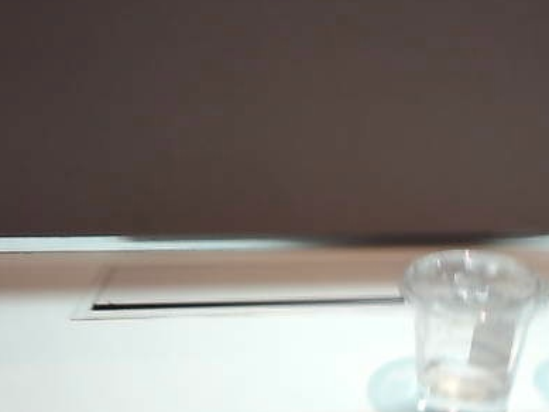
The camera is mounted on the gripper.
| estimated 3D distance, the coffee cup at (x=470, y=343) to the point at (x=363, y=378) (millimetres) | 122 |
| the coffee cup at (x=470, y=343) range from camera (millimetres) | 391 |
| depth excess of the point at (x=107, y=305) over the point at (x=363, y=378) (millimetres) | 127 |
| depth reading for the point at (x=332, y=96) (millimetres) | 648 |
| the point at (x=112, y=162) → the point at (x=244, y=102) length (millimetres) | 149 |
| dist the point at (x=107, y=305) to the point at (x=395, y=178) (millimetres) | 317 |
